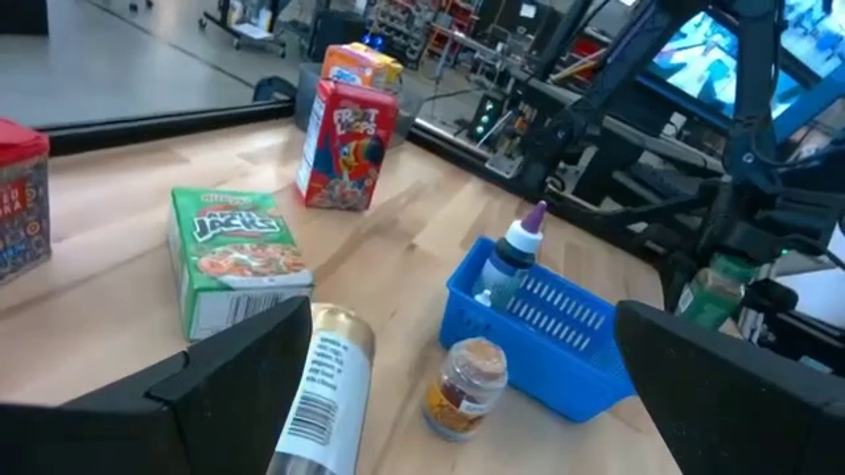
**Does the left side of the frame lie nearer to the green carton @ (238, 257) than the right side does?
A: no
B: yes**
B: yes

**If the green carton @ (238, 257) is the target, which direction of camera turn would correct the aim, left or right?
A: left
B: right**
A: left

